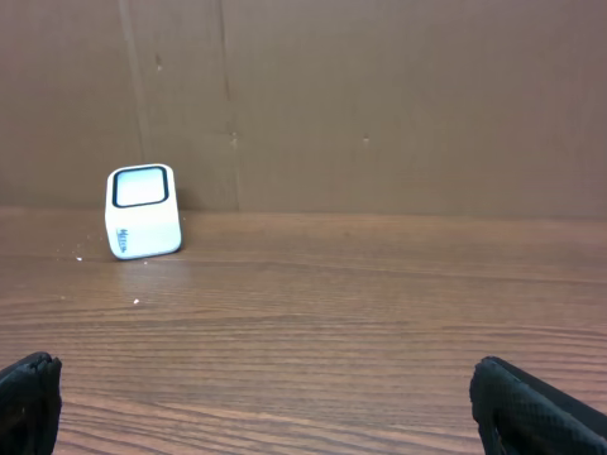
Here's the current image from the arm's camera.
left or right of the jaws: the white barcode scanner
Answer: left
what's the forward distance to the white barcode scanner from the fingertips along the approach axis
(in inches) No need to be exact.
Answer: about 15 in
